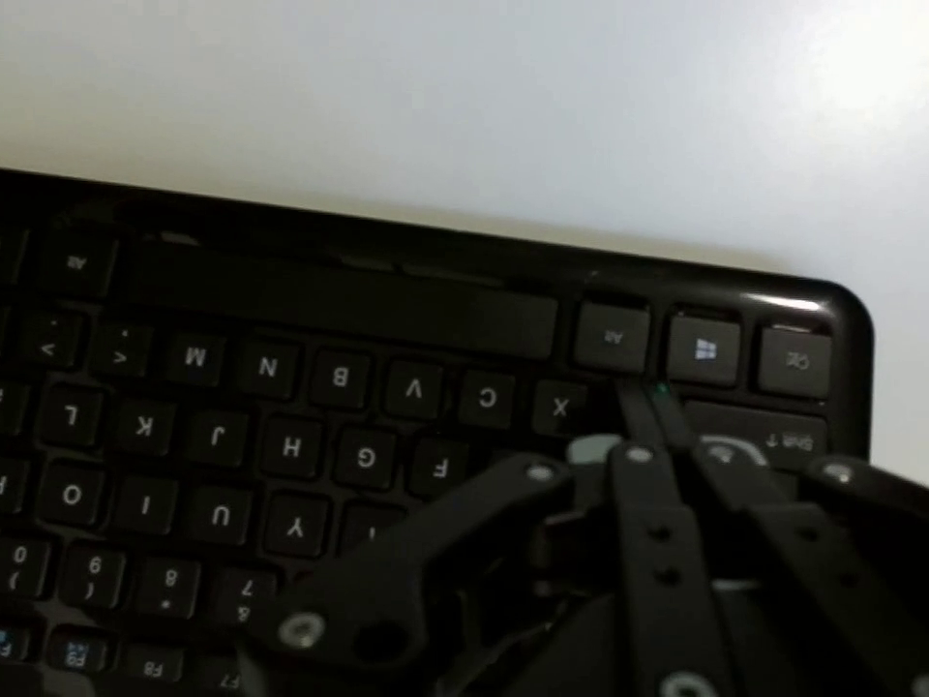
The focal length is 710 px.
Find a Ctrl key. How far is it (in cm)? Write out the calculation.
Position in the image: (795, 363)
Opposite edges: (759, 358), (831, 366)
Size in the image = √((831 − 759)² + (366 − 358)²) = 72 px
Real size ≈ 1.9 cm
Distance = focal length × real size ÷ size in the image = 710 × 1.9 ÷ 72 = 18.7 cm
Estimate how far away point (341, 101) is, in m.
0.21
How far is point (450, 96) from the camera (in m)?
0.20
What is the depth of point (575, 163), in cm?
20.4
